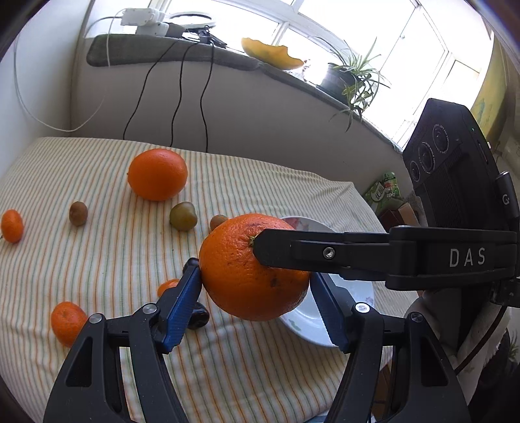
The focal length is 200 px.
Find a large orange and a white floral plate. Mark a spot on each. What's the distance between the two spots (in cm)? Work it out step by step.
Large orange: at (248, 290), depth ≈ 9.6 cm
White floral plate: at (304, 320), depth ≈ 18.6 cm
Offset across the image ≈ 9.2 cm
Depth offset = 18.6 - 9.6 = 9.0 cm
Distance = sqrt(offset across the image^2 + depth offset^2) = sqrt(9.2^2 + 9.0^2) = 12.9 cm
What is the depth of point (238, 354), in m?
0.15
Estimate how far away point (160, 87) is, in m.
0.34
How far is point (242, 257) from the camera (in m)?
0.10
